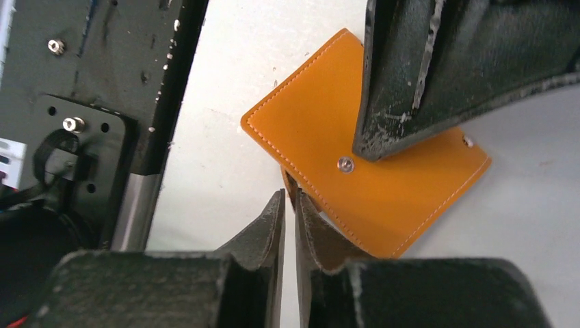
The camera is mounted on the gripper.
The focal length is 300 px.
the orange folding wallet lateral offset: right 46 mm
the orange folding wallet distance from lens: 143 mm
